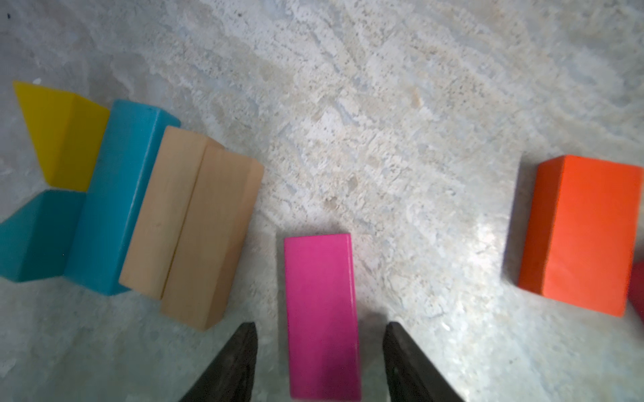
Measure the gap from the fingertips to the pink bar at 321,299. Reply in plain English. The gap from the gripper tips to the pink bar at 321,299 is around 17mm.
